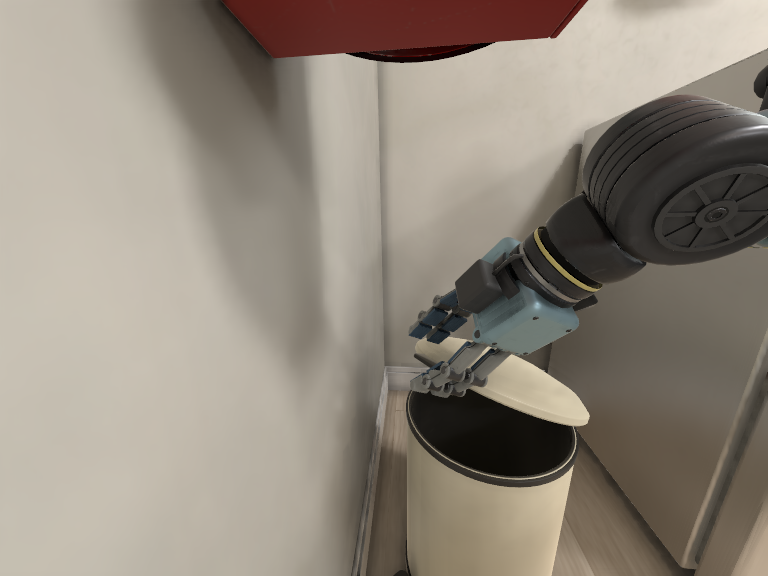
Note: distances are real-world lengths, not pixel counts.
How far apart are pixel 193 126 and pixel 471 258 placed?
86.7cm

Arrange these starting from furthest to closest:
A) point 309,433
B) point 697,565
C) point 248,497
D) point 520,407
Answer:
point 697,565
point 520,407
point 309,433
point 248,497

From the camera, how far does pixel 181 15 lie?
4.43 inches

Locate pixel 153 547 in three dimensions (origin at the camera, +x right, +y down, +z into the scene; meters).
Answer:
(-0.083, 0.093, 0.101)

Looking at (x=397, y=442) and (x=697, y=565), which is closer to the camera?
(x=697, y=565)

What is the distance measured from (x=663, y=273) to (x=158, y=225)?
0.739 meters

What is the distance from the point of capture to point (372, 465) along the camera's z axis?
651 mm

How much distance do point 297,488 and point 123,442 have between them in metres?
0.182

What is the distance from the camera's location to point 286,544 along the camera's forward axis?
210 mm

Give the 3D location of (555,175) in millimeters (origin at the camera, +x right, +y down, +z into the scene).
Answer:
(502, -329, 820)

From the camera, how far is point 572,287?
0.195m

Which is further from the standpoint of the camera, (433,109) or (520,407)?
(433,109)

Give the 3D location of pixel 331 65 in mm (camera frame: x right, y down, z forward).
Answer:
(-61, -260, 327)

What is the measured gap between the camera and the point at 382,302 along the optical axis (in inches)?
37.62

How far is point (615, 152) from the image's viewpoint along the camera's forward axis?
167mm

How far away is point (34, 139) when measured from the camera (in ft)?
0.225

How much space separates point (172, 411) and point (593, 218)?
25.1cm

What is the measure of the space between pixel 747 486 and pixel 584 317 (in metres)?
0.419

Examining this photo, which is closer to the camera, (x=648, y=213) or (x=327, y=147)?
(x=648, y=213)

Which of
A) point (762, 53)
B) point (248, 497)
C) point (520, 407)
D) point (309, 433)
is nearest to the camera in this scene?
point (248, 497)

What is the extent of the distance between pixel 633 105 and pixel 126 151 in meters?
1.105

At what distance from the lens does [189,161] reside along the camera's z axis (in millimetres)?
117

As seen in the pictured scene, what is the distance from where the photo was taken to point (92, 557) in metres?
0.081
